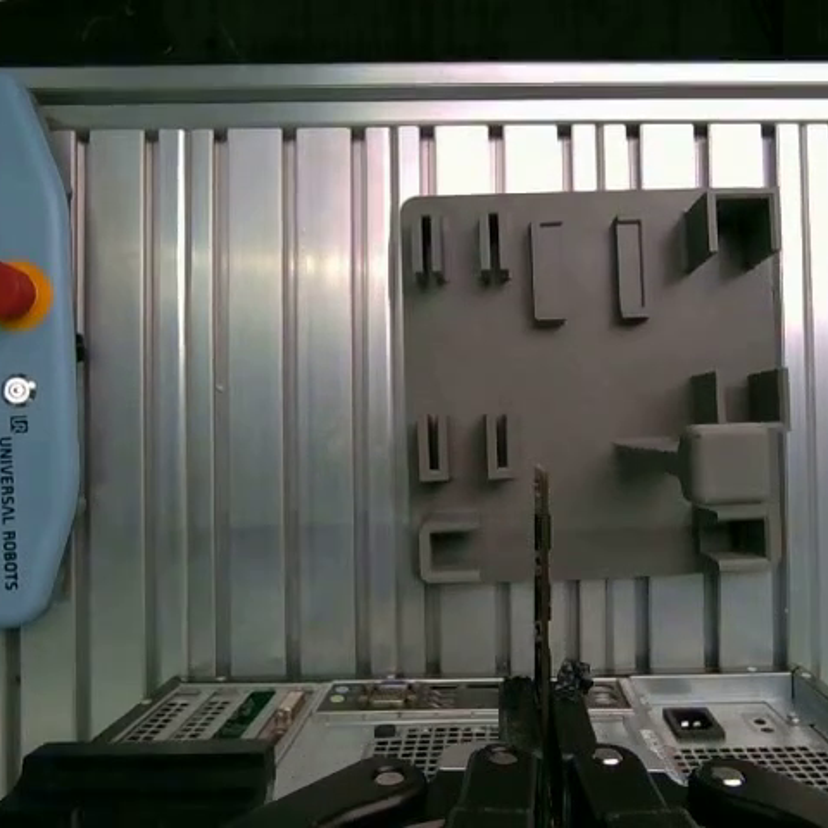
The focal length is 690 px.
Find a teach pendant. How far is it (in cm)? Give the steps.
Location: (6, 345)
Edges: (13, 78), (13, 627)
Span in pixels = 627 - 78 = 549 px
Actual span ≈ 28.7 cm
Depth = focal length × actual span / span in pixels = 690 × 28.7 / 549 = 36.1 cm
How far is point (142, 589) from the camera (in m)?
0.381
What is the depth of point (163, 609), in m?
0.381
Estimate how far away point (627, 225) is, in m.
0.374
